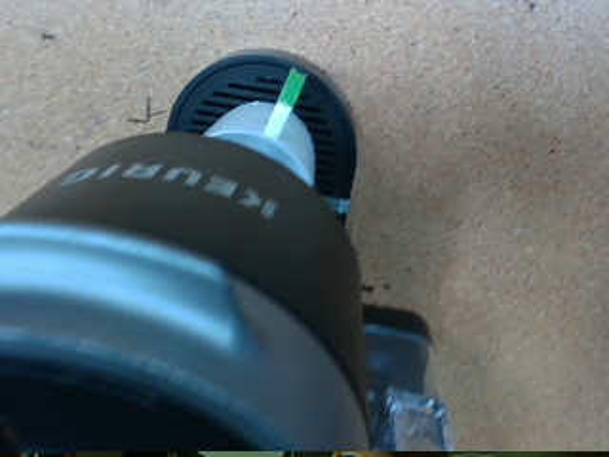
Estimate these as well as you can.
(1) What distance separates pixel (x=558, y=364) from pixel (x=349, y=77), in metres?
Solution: 0.272m
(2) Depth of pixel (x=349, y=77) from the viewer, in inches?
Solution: 14.5in
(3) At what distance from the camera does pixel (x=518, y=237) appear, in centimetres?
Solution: 40.7cm
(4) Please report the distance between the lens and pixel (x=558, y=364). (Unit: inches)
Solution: 17.7in
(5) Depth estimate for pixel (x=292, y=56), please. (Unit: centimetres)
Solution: 35.4cm
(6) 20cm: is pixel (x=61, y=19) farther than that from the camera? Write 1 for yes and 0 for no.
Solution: 1
